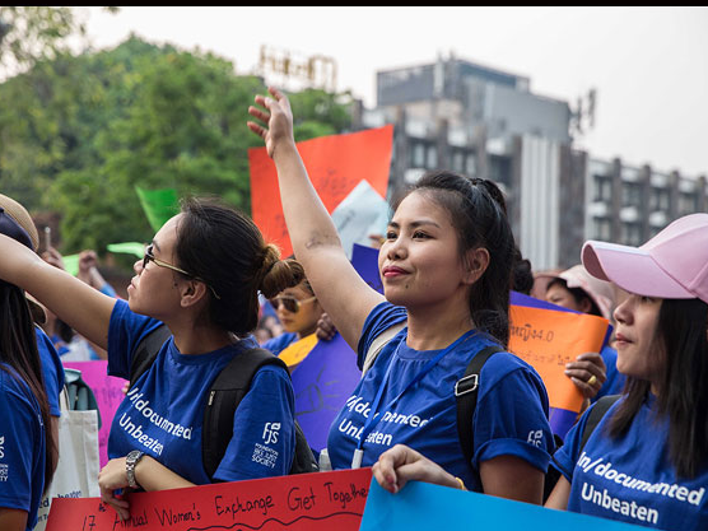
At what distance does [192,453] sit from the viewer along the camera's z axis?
2573 mm

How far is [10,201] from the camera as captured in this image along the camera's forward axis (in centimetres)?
371

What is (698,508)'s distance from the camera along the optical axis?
2.00m

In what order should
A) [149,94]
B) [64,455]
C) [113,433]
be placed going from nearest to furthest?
[113,433] < [64,455] < [149,94]

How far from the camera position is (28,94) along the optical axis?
43.5 ft

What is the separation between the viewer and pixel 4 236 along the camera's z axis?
2.86 meters

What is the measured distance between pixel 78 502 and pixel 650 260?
5.39ft

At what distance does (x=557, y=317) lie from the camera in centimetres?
392

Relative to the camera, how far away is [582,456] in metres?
2.29

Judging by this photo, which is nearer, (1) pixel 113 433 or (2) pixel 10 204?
(1) pixel 113 433

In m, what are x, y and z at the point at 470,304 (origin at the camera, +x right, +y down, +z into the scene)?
(0.31, 0.10, 2.62)

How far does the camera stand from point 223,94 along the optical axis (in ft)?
101

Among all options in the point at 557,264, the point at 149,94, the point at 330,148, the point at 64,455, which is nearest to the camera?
the point at 64,455

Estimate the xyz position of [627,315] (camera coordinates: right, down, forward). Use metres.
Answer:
(0.64, 0.12, 2.30)

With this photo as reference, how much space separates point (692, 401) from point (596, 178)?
223ft

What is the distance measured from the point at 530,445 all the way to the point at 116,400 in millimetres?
2528

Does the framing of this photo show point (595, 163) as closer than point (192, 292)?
No

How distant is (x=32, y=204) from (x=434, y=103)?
32400mm

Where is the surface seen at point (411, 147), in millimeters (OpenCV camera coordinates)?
(3320, -6791, 56491)

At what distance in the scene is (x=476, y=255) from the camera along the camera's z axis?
8.59ft

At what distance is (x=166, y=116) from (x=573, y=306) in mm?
26231

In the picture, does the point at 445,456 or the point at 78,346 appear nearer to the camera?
the point at 445,456

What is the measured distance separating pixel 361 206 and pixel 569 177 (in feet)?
200
